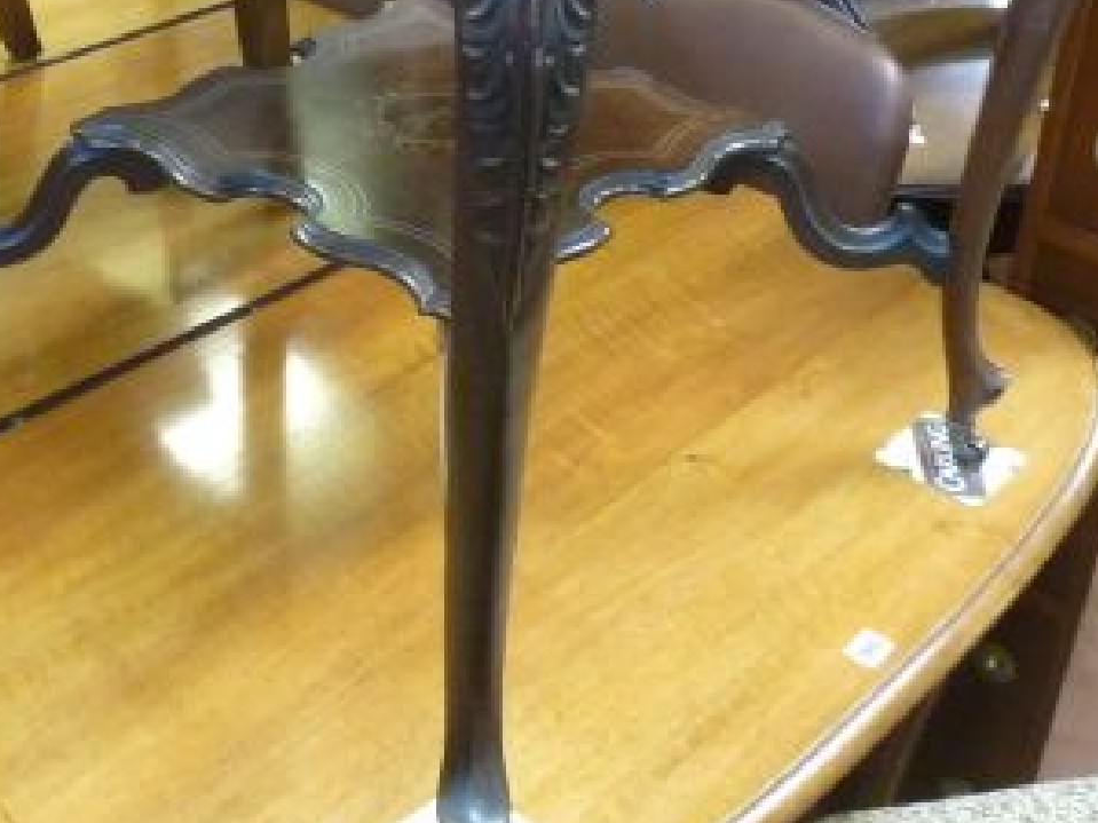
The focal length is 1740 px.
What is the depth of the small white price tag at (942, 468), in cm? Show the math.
Edge pixels: (893, 434), (1005, 485)
Actual span ≈ 8.0 cm
Apparent span = √((1005 − 893)² + (485 − 434)²) = 123 px
Depth = focal length × actual span ÷ apparent span = 1740 × 8.0 ÷ 123 = 113.2 cm
